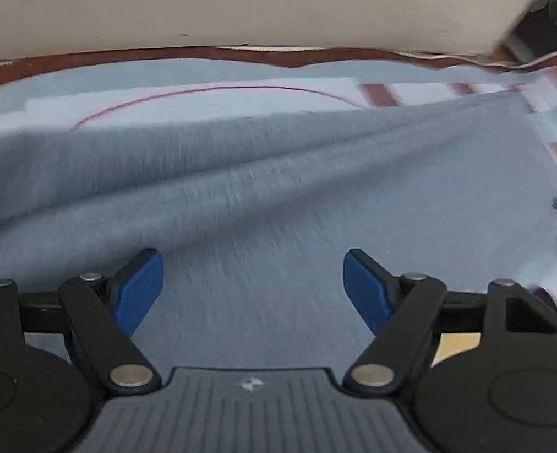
**Question:** The surface at column 412, row 333 and the surface at column 492, row 257: distance?
A: 171 millimetres B: 313 millimetres
**Answer:** B

**Question:** Give me the depth of the surface at column 189, row 386.
A: 189 millimetres B: 109 millimetres C: 326 millimetres D: 63 millimetres
**Answer:** D

**Question:** Is the surface at column 356, row 206 set back farther from the camera than the surface at column 412, row 333?
A: Yes B: No
**Answer:** A

**Question:** I need to know which of the surface at column 509, row 16 and the surface at column 395, row 363 is farther from the camera.
A: the surface at column 509, row 16 B: the surface at column 395, row 363
**Answer:** A

**Question:** The surface at column 492, row 257: how much farther than the surface at column 28, row 314?
A: 253 millimetres B: 143 millimetres C: 450 millimetres D: 80 millimetres
**Answer:** A

**Question:** What is the Euclidean distance between the surface at column 395, row 363 and the surface at column 28, row 314?
A: 159 millimetres B: 87 millimetres
**Answer:** B

**Question:** What distance separates the surface at column 509, row 16 from the surface at column 356, row 206?
A: 344 millimetres B: 780 millimetres C: 518 millimetres
**Answer:** C

